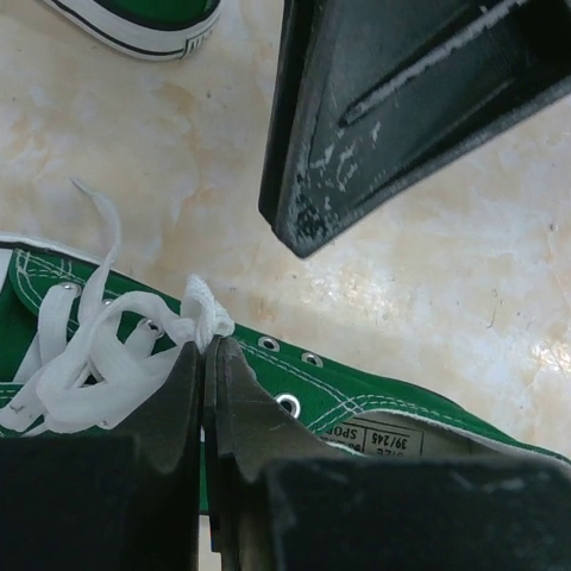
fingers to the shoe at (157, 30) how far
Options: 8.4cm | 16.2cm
16.2cm
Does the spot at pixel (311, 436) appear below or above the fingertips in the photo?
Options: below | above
below
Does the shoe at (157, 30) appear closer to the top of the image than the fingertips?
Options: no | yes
yes
